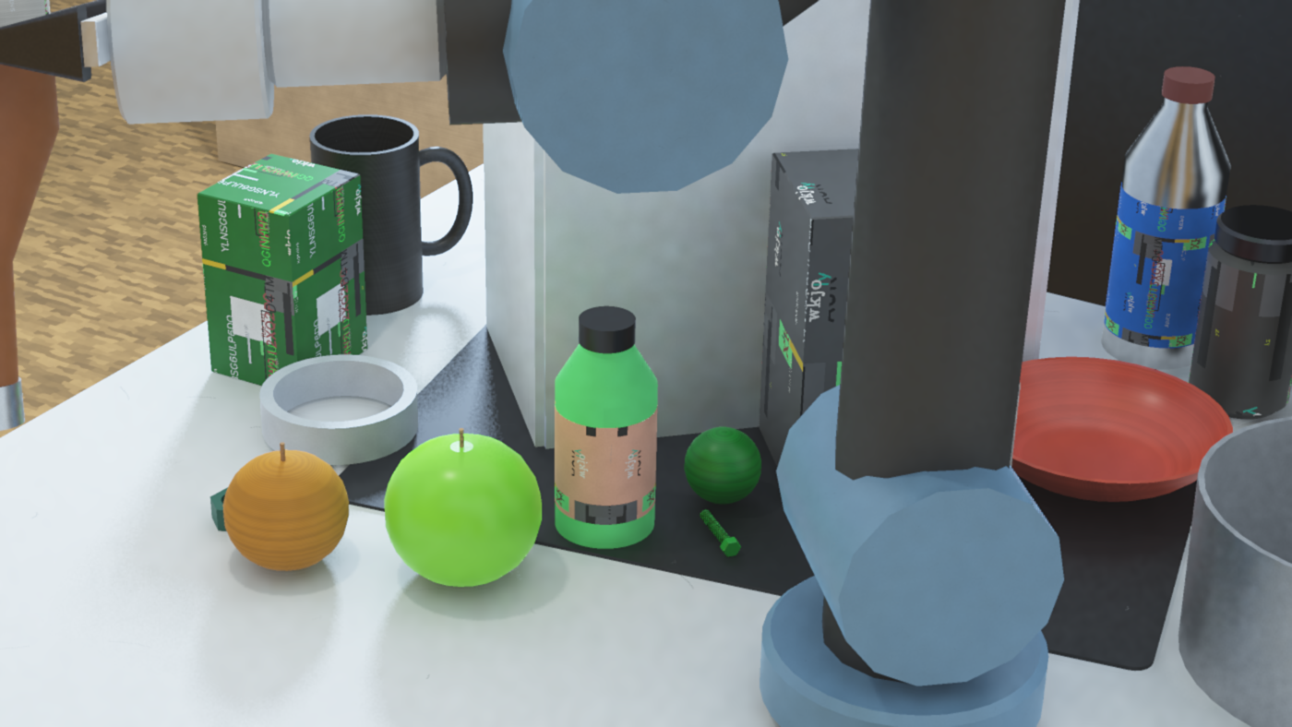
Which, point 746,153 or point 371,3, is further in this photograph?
point 746,153

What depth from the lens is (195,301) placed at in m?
3.23

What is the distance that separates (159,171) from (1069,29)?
2643mm

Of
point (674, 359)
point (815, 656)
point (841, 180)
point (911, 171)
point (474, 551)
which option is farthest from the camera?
point (674, 359)

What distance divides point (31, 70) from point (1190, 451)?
2.399 ft

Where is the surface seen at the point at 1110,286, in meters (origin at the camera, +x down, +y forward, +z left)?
(-0.049, 1.400, -0.294)

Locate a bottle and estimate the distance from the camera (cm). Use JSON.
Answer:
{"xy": [605, 435], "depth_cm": 115.8}

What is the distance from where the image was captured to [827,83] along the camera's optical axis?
48.10 inches

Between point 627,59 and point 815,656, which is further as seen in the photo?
point 815,656

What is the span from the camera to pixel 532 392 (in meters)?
1.28

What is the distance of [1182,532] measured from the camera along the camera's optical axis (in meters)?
1.22

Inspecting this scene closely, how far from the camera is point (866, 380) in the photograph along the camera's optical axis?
0.97 m

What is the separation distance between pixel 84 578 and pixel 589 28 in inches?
19.79

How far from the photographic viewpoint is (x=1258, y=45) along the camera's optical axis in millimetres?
1559

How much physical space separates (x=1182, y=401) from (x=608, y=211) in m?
0.36

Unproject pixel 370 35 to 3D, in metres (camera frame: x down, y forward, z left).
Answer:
(-0.124, 0.838, 0.104)

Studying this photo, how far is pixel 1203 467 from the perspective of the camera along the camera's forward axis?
3.588 feet

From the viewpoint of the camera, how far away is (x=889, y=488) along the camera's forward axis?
97.4 centimetres
